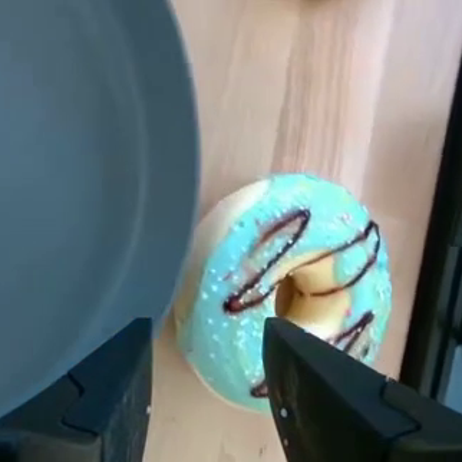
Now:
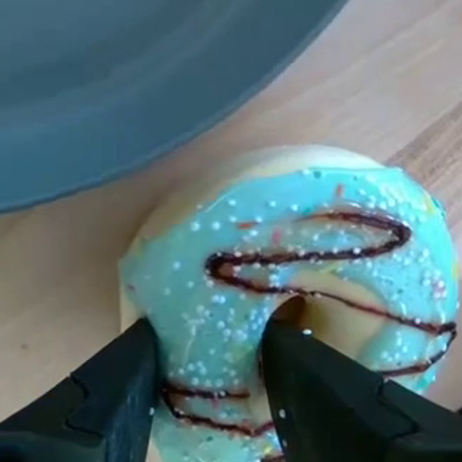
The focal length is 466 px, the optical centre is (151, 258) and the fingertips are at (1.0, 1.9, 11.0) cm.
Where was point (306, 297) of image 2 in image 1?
[286, 278]
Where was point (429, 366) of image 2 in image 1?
[377, 255]
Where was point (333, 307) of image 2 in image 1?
[303, 270]
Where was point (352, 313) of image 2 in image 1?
[314, 265]
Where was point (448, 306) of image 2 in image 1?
[359, 220]
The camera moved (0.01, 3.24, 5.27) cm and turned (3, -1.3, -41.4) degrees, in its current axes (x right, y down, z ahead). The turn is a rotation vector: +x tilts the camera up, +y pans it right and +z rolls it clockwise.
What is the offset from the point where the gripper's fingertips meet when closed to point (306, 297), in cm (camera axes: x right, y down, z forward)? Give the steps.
In image 1: (286, 278)
Lens distortion: small
Without the rotation = (286, 278) rotated by (-3, 1.3, 41.4) degrees = (242, 390)
Shift in y = 390 - 297 = 93 px
Pixels from centre = 390 - 258 = 132 px
Depth = (focal length × move down - pixels from centre × move ahead) / shift = (466 × 3.24 - 132 × 5.27) / 93 = (1509.84 - 695.64) / 93 = 814.2 / 93 = 8.8 cm
Right of the camera = (x - centre x) × depth / focal length = (306 - 151) × 8.8 / 466 = 2.9 cm
Down from the camera = (y - centre y) × depth / focal length = (297 - 258) × 8.8 / 466 = 0.7 cm
Offset = (right, down, depth) - fingertips = (2.9, 0.7, 8.8) - (1.0, 1.9, 11.0) = (1.9, -1.2, -2.2) cm
Would the fingertips close on that exact spot? no
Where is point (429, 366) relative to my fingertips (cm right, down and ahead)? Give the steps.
In image 1: (377, 255)
Lens distortion: small
Without the rotation = (377, 255) rotated by (-3, 1.3, 41.4) degrees = (327, 435)
Shift in x = 327 - 429 = -102 px
Pixels from centre = 327 - 151 = 176 px
Depth = (focal length × move right - pixels from centre × move ahead) / shift = (466 × 0.01 - 176 × 5.27) / (-102) = (4.66 - 927.52) / (-102) = -922.86 / (-102) = 9.0 cm
Right of the camera = (x - centre x) × depth / focal length = (429 - 151) × 9.0 / 466 = 5.4 cm
Down from the camera = (y - centre y) × depth / focal length = (366 - 258) × 9.0 / 466 = 2.1 cm
Offset = (right, down, depth) - fingertips = (5.4, 2.1, 9.0) - (1.0, 1.9, 11.0) = (4.4, 0.2, -2.0) cm
Would the fingertips close on that exact spot? maybe
